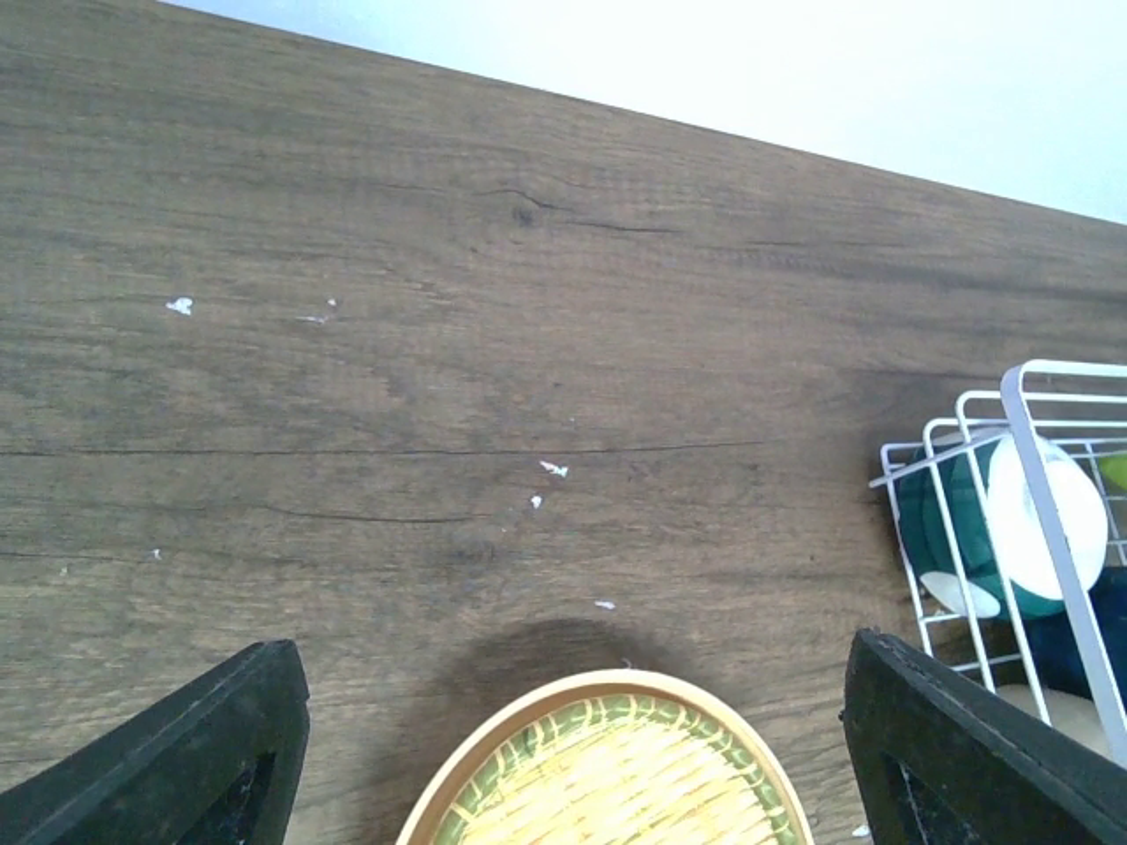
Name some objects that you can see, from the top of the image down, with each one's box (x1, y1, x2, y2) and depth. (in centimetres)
1. white wire basket: [870, 359, 1127, 768], 53.6 cm
2. green and white ball: [896, 433, 1108, 618], 35.7 cm
3. round woven basket: [398, 669, 812, 845], 29.5 cm

